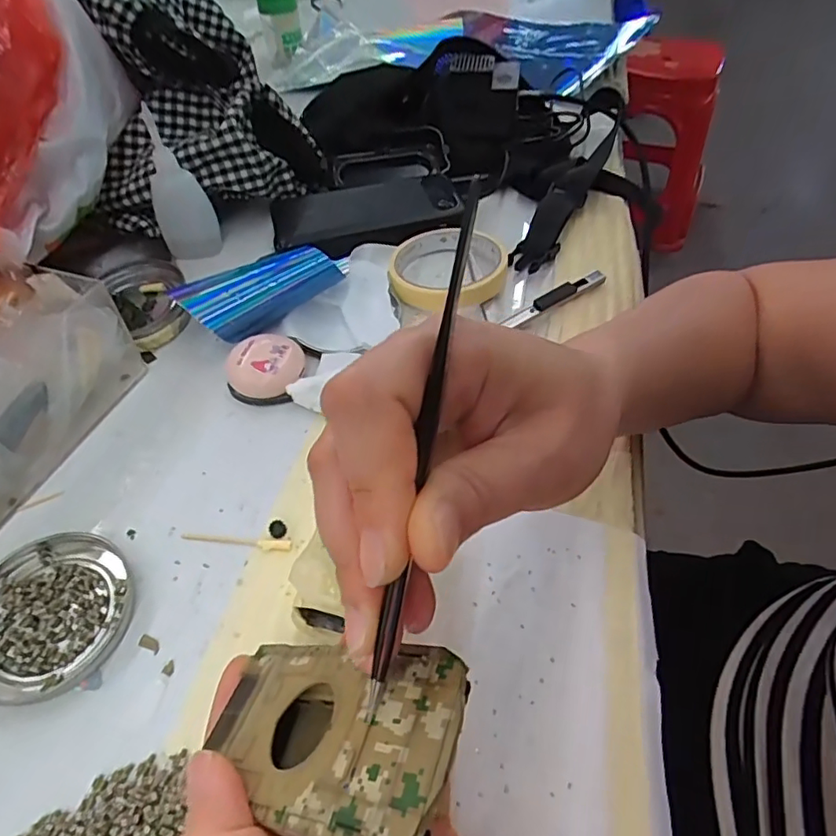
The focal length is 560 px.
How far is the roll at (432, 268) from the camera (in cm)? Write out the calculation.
Edge pixels: (388, 268), (507, 268)
Actual size ≈ 9.0 cm
Size in pixels = 507 − 388 = 119 px
Distance = focal length × actual size / size in pixels = 560 × 9.0 / 119 = 42.4 cm
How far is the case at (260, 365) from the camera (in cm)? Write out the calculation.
Edge pixels: (225, 368), (305, 368)
Actual size ≈ 5.1 cm
Size in pixels = 305 − 225 = 80 px
Distance = focal length × actual size / size in pixels = 560 × 5.1 / 80 = 35.7 cm
